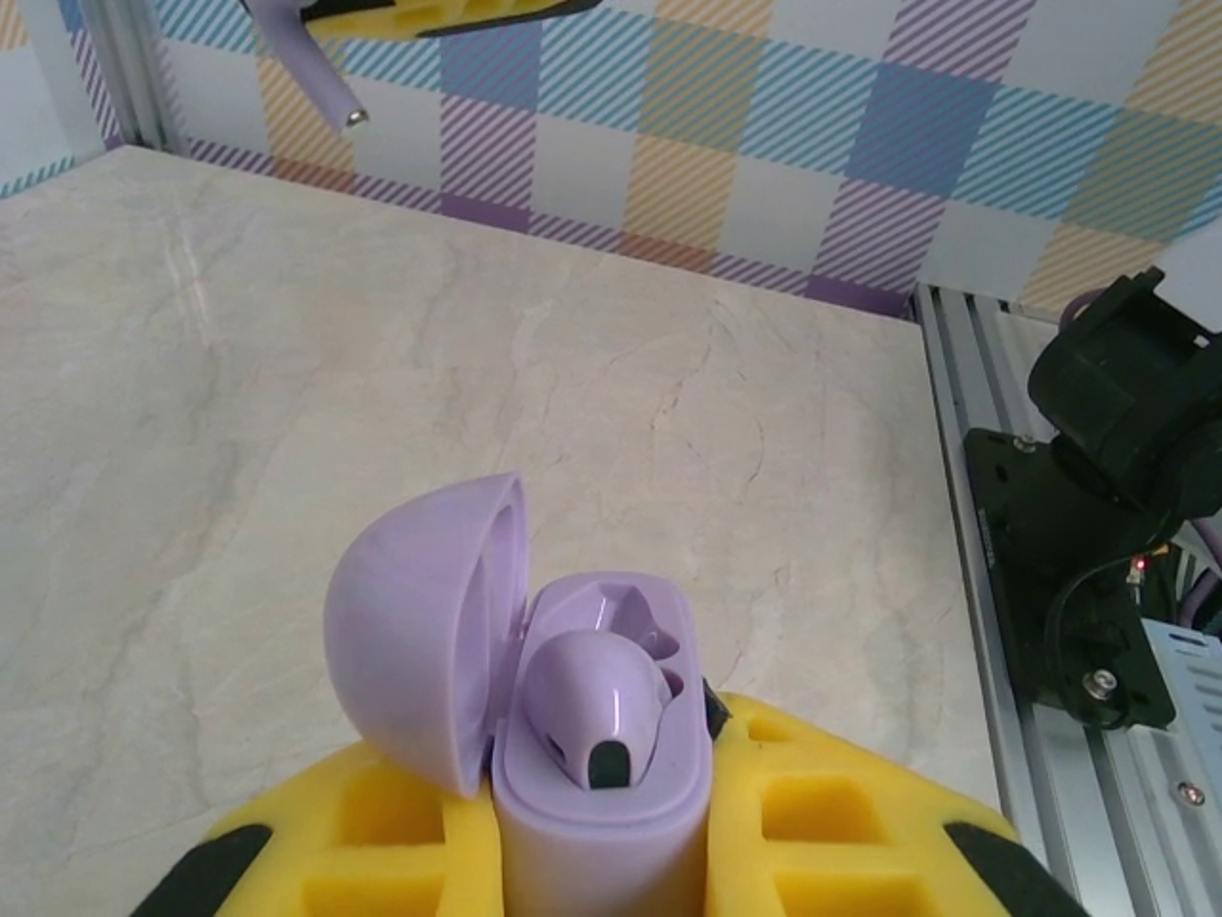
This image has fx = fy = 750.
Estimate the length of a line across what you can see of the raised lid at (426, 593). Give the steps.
Real size ≈ 2.7 cm
Opposite edges: (400, 760), (444, 487)
Size in pixels = √((444 - 400)² + (760 - 487)²) = 277 px
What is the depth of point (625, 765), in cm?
6.2
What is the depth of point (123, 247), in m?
0.538
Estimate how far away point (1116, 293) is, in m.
0.324
